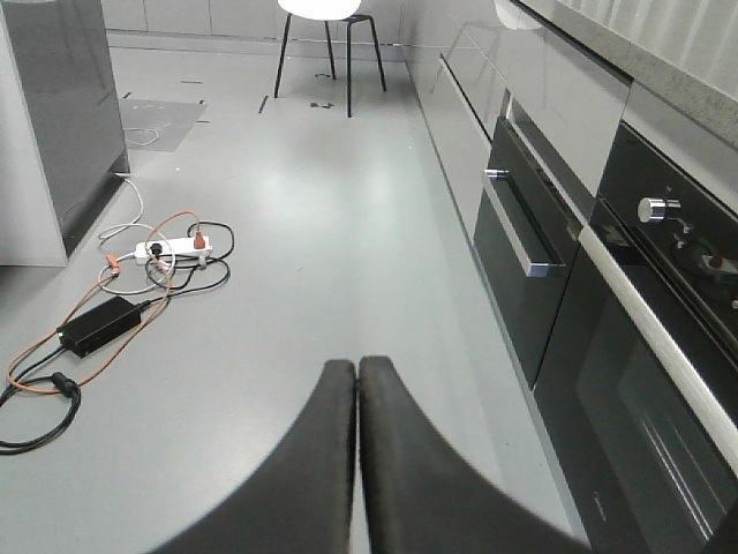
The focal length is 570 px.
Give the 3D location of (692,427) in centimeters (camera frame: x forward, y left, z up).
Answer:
(67.5, -39.7, -20.5)

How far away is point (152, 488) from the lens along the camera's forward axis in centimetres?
109.6

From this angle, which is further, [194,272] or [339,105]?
[339,105]

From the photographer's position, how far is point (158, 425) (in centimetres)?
121.6

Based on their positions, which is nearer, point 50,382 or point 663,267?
point 663,267

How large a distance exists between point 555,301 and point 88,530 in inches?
37.42

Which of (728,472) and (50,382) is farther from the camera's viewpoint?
(50,382)

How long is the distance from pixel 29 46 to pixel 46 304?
0.659 m

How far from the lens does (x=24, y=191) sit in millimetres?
1549

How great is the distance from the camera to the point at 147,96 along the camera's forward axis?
9.786 ft

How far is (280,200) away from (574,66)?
129.3 cm

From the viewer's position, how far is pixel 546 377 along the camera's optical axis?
45.78 inches

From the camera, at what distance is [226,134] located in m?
2.609

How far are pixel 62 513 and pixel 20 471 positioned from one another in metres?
0.139

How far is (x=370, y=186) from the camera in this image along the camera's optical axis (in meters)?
2.255

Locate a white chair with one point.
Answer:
(329, 35)

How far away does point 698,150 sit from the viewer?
658 mm

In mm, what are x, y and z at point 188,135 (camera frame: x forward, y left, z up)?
(2571, 748, 528)
